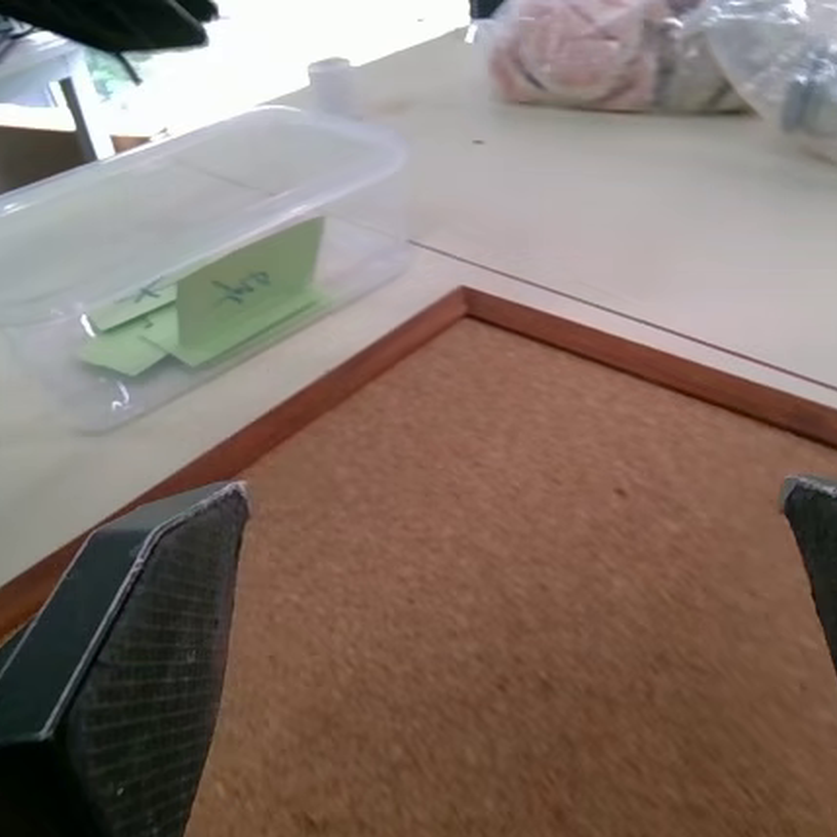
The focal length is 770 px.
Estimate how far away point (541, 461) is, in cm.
26.0
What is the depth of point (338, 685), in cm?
20.2
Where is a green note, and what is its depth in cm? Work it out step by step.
Position in the image: (264, 278)
Edge pixels: (179, 326), (317, 257)
Apparent span = √((317 − 179)² + (326 − 257)²) = 154 px
Physical span ≈ 6.9 cm
Depth = focal length × physical span / apparent span = 770 × 6.9 / 154 = 34.5 cm
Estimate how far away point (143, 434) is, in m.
0.310
